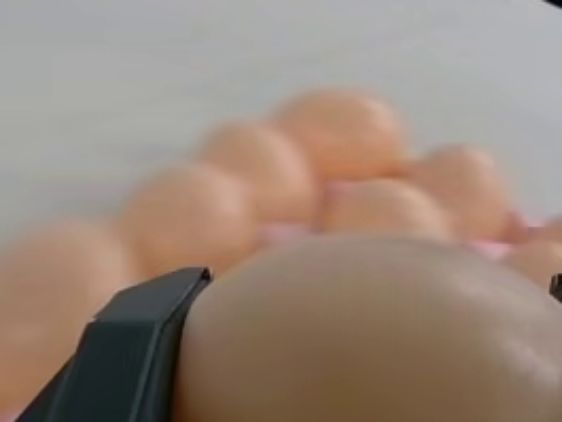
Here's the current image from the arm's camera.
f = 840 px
How far into the scene is the spot at (457, 162), counting from the camera?
Answer:
Approximately 10.6 in.
Would you say the spot at (389, 323) sits under 6 in away from the camera? (yes/no)
Answer:
Yes.
The spot at (327, 151) is how far from the spot at (217, 350)?
Answer:
Approximately 7.7 in.
what depth is the spot at (28, 342) at
Answer:
Approximately 6.3 in.
